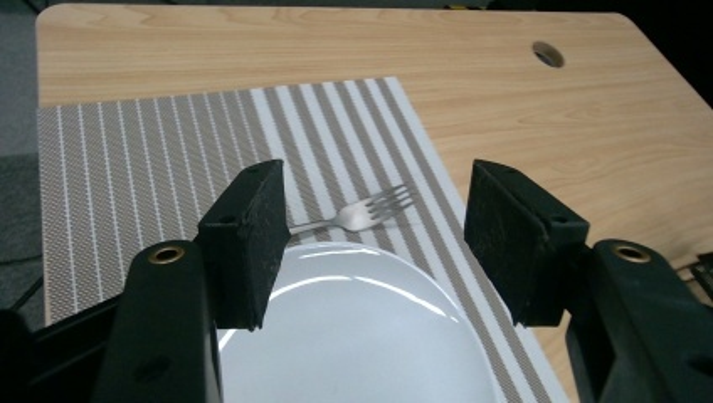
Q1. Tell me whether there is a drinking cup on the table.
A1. No, there is no drinking cup on the table.

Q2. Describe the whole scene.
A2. A striped grey-and-white placemat lies on a light wooden table, with a white plate and a silver fork on it. Two black gripper fingers reach in from the left and right, open above the placemat. The tabletop has a round hole near its far right corner.

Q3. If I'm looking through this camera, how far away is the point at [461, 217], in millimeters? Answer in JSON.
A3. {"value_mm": 317}

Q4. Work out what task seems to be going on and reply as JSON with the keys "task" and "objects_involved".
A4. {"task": "setting or clearing a place at a table", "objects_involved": ["fork", "plate", "placemat"]}

